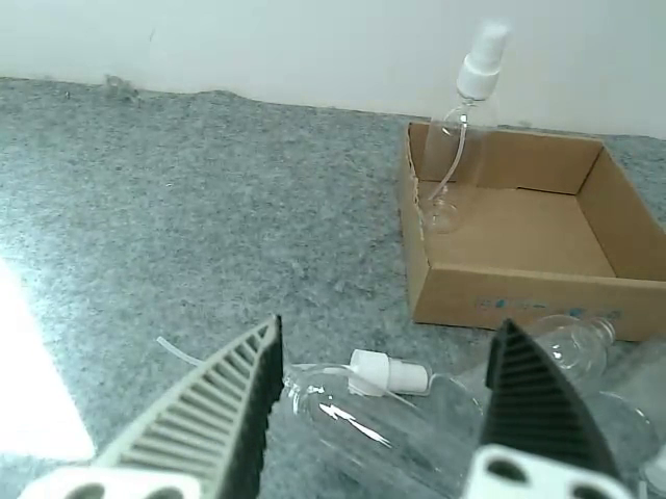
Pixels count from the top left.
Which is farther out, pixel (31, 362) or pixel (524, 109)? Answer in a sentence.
Out of pixel (31, 362) and pixel (524, 109), the one further from the camera is pixel (524, 109).
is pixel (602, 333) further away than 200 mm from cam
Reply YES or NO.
YES.
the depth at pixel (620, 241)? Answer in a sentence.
Along the camera's viewing axis, pixel (620, 241) is 326 mm out.
